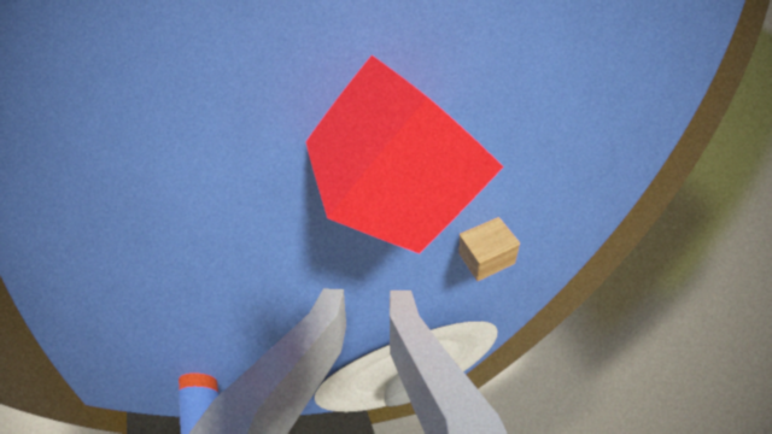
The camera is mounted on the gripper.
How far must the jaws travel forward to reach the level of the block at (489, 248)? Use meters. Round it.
0.09 meters.

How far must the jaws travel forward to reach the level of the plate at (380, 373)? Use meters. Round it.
0.18 meters.

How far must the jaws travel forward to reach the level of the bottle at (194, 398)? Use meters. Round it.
0.05 meters.

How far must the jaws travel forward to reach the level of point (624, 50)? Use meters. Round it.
0.09 meters.

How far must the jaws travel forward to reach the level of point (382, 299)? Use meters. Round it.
0.11 meters.

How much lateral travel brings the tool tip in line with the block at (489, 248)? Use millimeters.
80 millimeters to the right.

